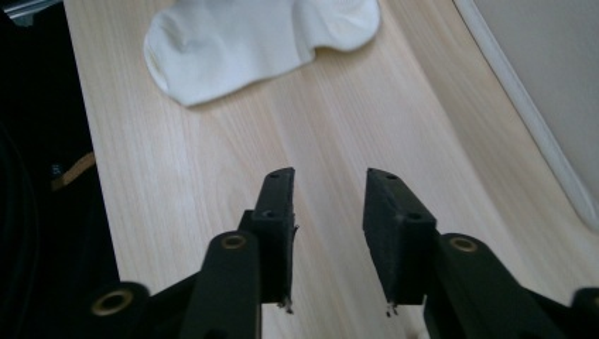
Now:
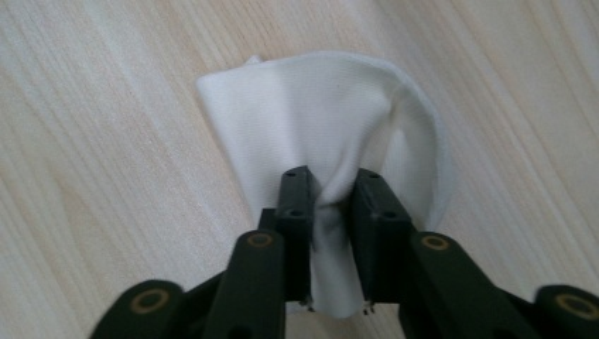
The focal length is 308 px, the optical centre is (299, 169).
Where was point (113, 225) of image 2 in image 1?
out of view
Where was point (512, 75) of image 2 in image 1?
out of view
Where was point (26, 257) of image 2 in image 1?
out of view
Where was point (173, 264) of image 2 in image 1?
out of view
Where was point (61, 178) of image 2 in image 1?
out of view
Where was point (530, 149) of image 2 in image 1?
out of view
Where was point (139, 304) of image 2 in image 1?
on the gripper
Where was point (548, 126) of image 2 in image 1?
out of view
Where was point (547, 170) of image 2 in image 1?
out of view
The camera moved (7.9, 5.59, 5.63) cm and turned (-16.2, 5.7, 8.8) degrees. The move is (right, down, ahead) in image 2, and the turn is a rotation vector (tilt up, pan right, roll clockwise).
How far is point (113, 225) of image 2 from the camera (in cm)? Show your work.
In image 1: out of view, so can't triangulate
Depth: about 11.3 cm
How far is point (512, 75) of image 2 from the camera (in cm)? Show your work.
In image 1: out of view, so can't triangulate
Depth: about 11.6 cm
